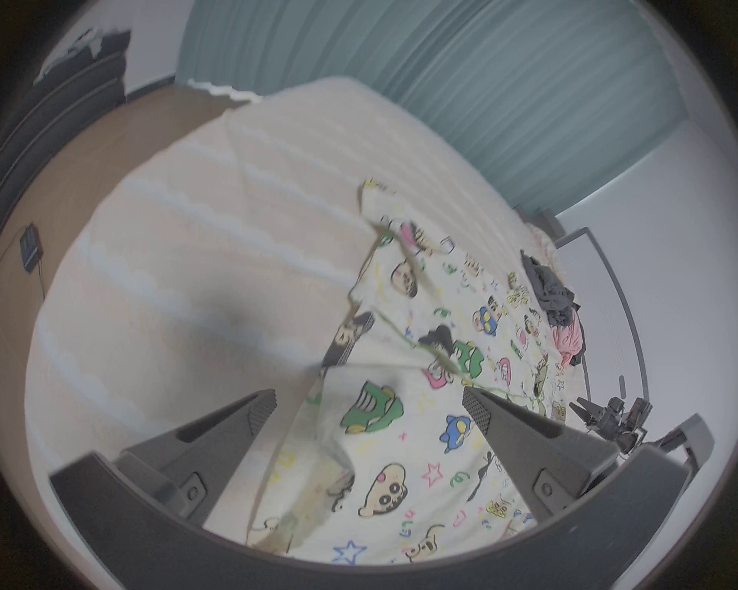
Operator: how far away is the spot at (376,202) from the camera in this shot
[millimeters] Tell me briefly.
Robot: Estimated at 221mm.
Operator: Tell me by how much the spot at (346,147) is farther from the camera than the spot at (278,457). [millimeters] Tell me briefly.
Robot: 195mm.
Operator: Check the photo: how much farther is the spot at (463,164) than the spot at (284,141)? [millimeters] Tell me briefly.
Robot: Looks like 582mm.
Operator: Estimate how far the spot at (463,164) lies from the spot at (284,141) in the physical scene. [millimeters] Tell me briefly.
Robot: approx 922mm
Operator: What's the camera depth reading for the spot at (218,177)? [millimeters] Tell me briefly.
Robot: Depth: 149mm.
Operator: Tell me how far into the scene the spot at (385,383) sits, measured from the camera. [millimeters] Answer in a sentence.
Robot: It's about 144mm away.
Operator: How far is the spot at (346,147) to the spot at (218,177)? [millimeters] Tell me briefly.
Robot: Best guess: 220mm.
